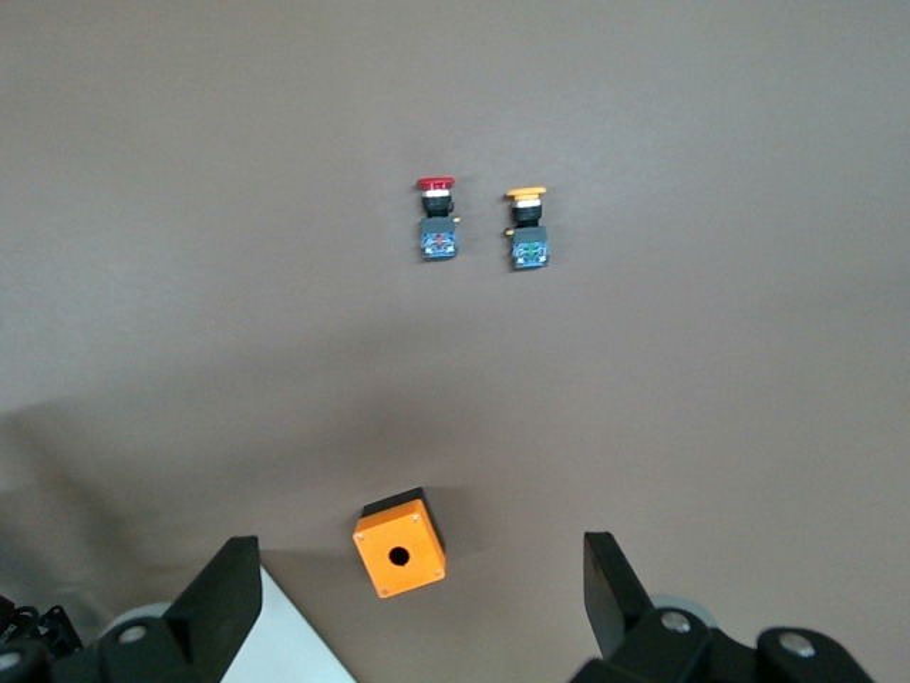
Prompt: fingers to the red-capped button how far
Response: Around 42.7 centimetres

